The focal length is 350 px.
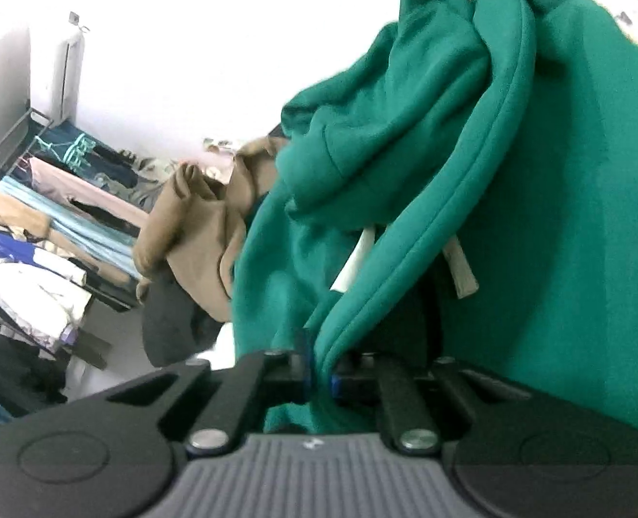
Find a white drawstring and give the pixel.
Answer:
[351, 266]

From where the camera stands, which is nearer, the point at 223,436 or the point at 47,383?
the point at 223,436

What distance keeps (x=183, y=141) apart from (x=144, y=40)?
709 millimetres

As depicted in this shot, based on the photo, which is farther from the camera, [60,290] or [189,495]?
[60,290]

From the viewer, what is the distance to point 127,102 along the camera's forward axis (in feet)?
5.84

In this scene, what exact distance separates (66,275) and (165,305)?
94.0 cm

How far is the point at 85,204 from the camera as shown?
1546mm

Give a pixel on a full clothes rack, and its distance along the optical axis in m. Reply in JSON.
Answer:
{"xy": [20, 242], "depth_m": 1.184}

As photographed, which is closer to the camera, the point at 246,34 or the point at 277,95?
the point at 246,34

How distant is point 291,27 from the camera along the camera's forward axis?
1371 mm

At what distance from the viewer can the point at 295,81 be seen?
1618 millimetres

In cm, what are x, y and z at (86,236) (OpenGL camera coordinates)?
(-112.6, 10.5, -145.8)

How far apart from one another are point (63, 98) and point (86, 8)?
640 mm

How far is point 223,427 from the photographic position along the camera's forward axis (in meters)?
0.06

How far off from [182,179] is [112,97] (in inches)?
66.13

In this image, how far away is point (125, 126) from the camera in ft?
6.35

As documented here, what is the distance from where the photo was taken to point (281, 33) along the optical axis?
1.40 metres

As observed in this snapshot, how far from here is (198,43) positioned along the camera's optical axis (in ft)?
4.81

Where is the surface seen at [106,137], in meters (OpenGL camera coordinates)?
(-1.447, 0.828, -2.012)
